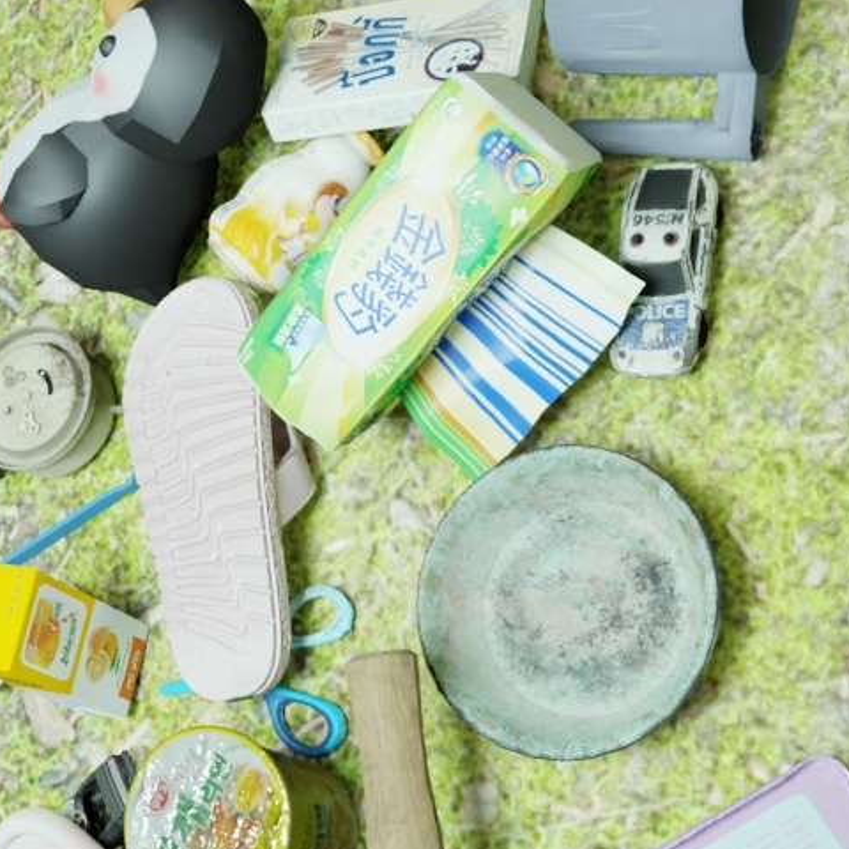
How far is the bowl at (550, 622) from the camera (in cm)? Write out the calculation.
Opposite edges: (568, 445), (568, 760)
Actual size ≈ 15.9 cm
Size in the image = 760 − 445 = 315 px
Focal length ≈ 1620 px
Distance from the camera = focal length × actual size ÷ size in the image = 1620 × 15.9 ÷ 315 = 81.8 cm
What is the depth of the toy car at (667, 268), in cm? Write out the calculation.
Opposite edges: (676, 162), (652, 378)
Actual size ≈ 11.0 cm
Size in the image = √((676 − 652)² + (378 − 162)²) = 217 px
Distance from the camera = focal length × actual size ÷ size in the image = 1620 × 11.0 ÷ 217 = 82.1 cm
